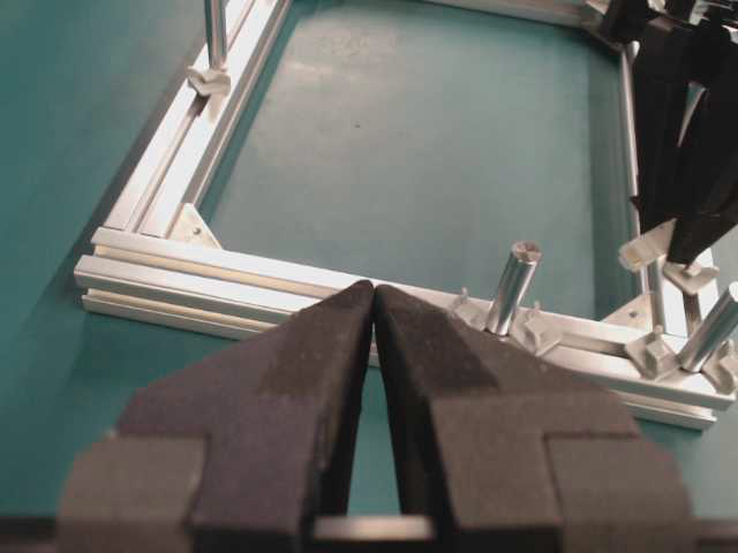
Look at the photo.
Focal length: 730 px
| the spot at pixel column 379, row 452 distance to camera | 32.3 cm. |
| the spot at pixel column 258, row 120 ↔ the spot at pixel column 577, row 369 distance | 24.7 cm. |
| the spot at pixel column 368, row 138 distance from viewpoint | 45.9 cm. |
